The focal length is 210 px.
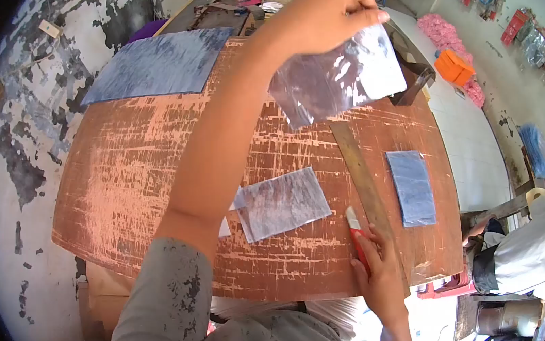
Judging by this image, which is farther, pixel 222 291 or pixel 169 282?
pixel 222 291

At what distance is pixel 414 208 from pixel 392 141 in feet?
0.599

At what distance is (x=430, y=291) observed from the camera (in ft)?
2.891

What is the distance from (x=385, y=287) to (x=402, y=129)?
41.9 centimetres

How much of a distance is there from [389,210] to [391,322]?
0.240 meters

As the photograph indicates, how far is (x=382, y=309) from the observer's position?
0.851ft

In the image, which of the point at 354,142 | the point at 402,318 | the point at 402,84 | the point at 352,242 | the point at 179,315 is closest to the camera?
the point at 179,315

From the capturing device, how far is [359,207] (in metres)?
0.399

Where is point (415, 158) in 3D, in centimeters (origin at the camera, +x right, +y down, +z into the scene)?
(35.6, -3.4, 43.6)

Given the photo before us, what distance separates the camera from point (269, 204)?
0.400 m

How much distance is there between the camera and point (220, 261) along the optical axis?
36.1 cm

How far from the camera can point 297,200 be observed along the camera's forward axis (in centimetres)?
40.3

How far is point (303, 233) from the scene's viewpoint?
383 mm

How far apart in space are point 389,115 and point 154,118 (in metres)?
0.636

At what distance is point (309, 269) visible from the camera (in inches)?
14.05

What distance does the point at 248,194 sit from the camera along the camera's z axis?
0.406 m

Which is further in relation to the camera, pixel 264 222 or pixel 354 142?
pixel 354 142

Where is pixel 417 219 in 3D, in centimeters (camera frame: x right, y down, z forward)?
(32.3, 10.9, 37.9)

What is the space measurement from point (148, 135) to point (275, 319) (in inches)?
20.76

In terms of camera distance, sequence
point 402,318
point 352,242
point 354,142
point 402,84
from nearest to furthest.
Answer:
1. point 402,84
2. point 402,318
3. point 352,242
4. point 354,142

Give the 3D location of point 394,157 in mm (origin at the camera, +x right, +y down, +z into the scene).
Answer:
(286, -32, 432)

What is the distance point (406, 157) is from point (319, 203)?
25.5 centimetres
